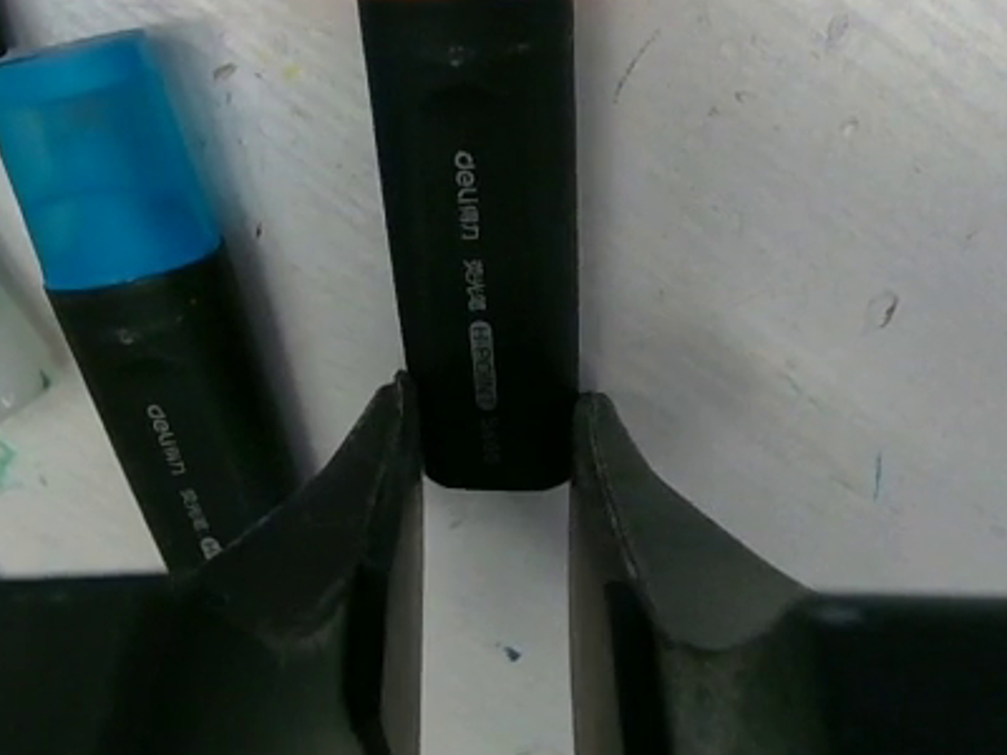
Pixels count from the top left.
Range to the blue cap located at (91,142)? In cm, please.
13.1 centimetres
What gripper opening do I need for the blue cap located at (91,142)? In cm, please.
2.4 centimetres
